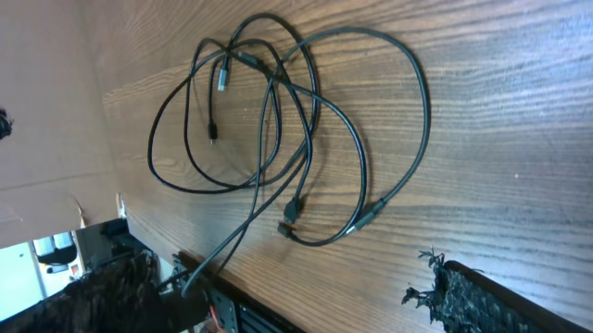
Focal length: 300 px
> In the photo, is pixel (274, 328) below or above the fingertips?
below
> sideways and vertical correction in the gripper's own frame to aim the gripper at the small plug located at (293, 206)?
2 mm to the left, then 108 mm down
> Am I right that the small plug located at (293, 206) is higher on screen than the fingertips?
yes
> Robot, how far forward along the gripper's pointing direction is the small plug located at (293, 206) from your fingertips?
210 mm
